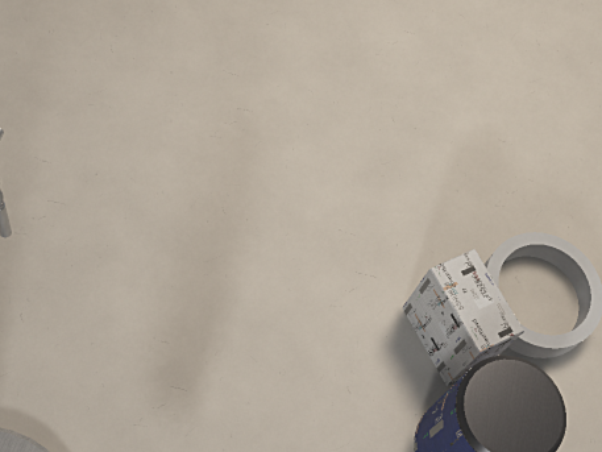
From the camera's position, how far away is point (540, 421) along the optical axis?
2.034ft

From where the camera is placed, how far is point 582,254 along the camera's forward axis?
2.552 feet

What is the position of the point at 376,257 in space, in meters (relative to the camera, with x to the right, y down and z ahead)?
(0.059, 0.025, 0.774)

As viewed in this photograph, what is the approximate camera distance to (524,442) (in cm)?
61.2

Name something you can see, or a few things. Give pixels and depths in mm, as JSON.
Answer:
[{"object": "box", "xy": [461, 315], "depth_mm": 677}, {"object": "can", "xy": [490, 427], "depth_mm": 613}]

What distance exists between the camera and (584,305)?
774 mm

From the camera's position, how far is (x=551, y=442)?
61.5cm

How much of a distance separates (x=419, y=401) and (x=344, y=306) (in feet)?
0.298

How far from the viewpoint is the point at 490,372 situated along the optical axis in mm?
629

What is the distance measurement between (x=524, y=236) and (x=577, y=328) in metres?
0.083

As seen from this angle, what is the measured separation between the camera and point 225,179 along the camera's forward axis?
0.783 metres

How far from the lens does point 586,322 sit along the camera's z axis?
0.753m

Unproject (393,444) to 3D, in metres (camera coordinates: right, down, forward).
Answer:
(0.067, 0.158, 0.712)
